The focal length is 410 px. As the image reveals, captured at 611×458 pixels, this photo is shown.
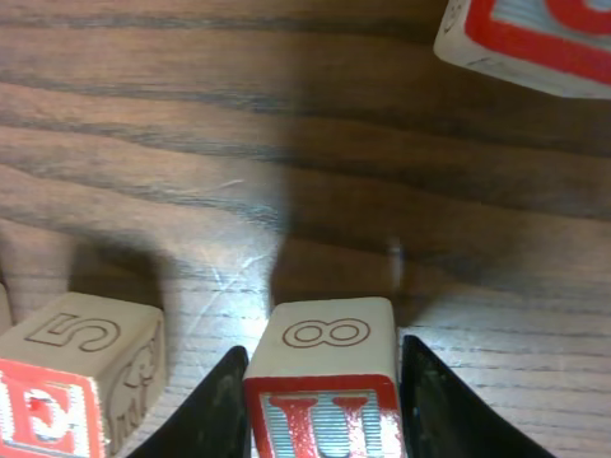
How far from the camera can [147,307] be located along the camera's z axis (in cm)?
11.4

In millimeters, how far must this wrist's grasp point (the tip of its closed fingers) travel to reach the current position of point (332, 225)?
36

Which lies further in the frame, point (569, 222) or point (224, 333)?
point (224, 333)

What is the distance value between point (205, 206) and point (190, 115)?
0.073ft

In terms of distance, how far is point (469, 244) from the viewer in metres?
0.095

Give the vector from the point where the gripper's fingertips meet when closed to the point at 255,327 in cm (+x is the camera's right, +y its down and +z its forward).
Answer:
(-1.5, -0.8, 1.7)

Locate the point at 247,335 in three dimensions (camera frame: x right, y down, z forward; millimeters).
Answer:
(-16, 29, 113)

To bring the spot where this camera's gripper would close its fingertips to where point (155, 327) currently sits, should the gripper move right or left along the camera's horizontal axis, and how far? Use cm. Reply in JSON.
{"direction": "left", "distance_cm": 4.2}

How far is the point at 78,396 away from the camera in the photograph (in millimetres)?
90

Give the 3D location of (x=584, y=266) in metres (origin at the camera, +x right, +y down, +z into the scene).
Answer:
(0.064, 0.009, 0.092)

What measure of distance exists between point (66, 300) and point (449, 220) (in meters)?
0.103

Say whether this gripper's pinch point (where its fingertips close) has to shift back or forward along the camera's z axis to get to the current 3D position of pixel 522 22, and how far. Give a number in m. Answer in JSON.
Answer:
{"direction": "back", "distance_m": 0.041}

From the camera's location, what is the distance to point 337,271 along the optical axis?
0.337 feet

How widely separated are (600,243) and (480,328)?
0.033 meters

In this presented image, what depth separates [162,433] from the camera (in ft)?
0.202

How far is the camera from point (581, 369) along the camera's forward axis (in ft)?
0.327

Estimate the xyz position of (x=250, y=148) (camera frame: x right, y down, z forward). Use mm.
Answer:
(-13, -19, 97)

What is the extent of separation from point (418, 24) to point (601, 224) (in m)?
0.059

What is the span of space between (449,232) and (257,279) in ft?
0.160

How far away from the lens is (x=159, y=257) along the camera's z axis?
0.361 feet

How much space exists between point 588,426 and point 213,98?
4.90 inches

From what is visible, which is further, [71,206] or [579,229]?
[71,206]

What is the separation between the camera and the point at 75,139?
0.104 metres

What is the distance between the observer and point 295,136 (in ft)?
0.309
